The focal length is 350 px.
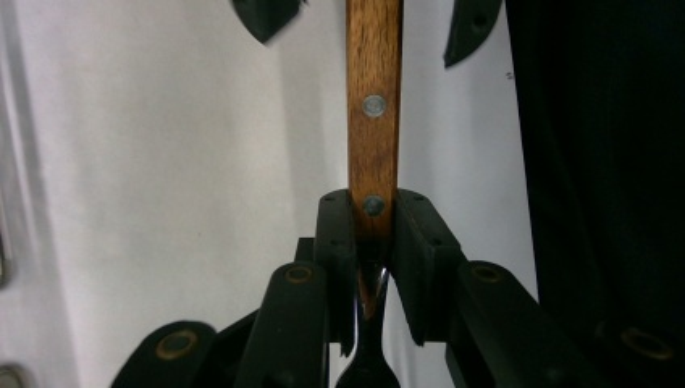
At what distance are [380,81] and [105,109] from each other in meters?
0.14

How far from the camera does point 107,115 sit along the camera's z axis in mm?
160

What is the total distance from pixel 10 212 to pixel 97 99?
0.07 m

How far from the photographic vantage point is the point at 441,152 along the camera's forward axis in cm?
14.8

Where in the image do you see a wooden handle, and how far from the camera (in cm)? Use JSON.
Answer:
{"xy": [372, 122], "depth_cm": 8.0}

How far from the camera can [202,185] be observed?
0.16 meters

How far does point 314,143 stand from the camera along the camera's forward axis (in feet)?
0.50

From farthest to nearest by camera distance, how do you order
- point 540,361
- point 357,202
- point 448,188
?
1. point 448,188
2. point 357,202
3. point 540,361

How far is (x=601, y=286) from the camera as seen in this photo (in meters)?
0.19

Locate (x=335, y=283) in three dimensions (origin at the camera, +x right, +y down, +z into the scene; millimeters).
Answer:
(-1, 18, 71)

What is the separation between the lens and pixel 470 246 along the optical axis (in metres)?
0.15

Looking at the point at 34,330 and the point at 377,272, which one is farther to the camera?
the point at 34,330

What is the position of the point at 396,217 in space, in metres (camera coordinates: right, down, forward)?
(0.014, 0.006, 0.088)

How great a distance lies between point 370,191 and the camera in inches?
3.33

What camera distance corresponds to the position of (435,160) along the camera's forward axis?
148 millimetres

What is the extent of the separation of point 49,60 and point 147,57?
0.158 ft
